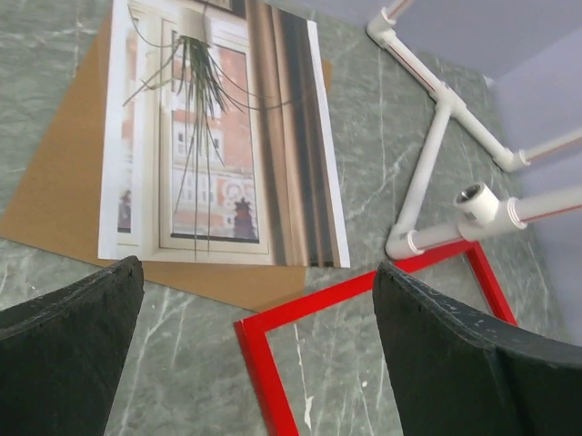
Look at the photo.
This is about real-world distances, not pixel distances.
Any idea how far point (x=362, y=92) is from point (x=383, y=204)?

19.6 centimeters

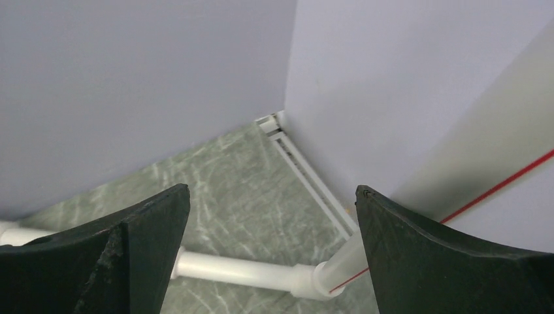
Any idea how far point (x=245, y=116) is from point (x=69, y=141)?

22.4 centimeters

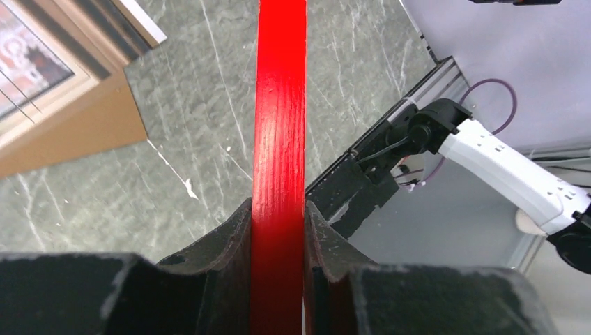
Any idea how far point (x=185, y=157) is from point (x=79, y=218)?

15.4 centimeters

